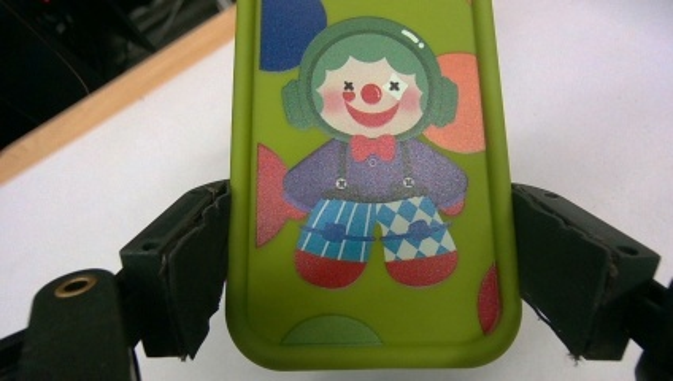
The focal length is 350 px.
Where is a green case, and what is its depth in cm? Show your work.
Position in the image: (372, 284)
Opposite edges: (232, 184), (510, 184)
Span in pixels = 510 - 232 = 278 px
Physical span ≈ 6.9 cm
Depth = focal length × physical span / span in pixels = 350 × 6.9 / 278 = 8.7 cm
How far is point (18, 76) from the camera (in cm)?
107.8
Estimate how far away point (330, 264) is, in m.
0.08
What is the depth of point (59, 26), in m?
1.29
